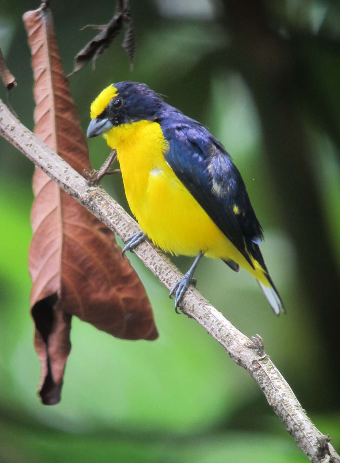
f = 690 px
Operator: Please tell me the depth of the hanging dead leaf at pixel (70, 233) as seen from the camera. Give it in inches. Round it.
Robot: In this image, the depth of the hanging dead leaf at pixel (70, 233) is roughly 9 inches.
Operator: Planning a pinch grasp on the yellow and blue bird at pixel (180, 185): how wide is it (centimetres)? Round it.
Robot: The width across the yellow and blue bird at pixel (180, 185) works out to 5 centimetres.
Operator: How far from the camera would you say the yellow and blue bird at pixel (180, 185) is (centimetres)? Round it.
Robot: Measured from the camera, the yellow and blue bird at pixel (180, 185) is 24 centimetres away.
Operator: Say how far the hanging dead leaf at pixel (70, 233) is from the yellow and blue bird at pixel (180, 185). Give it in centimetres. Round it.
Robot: The distance from the hanging dead leaf at pixel (70, 233) to the yellow and blue bird at pixel (180, 185) is 4 centimetres.
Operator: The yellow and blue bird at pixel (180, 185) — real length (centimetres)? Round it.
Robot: The overall length of the yellow and blue bird at pixel (180, 185) works out to 10 centimetres.
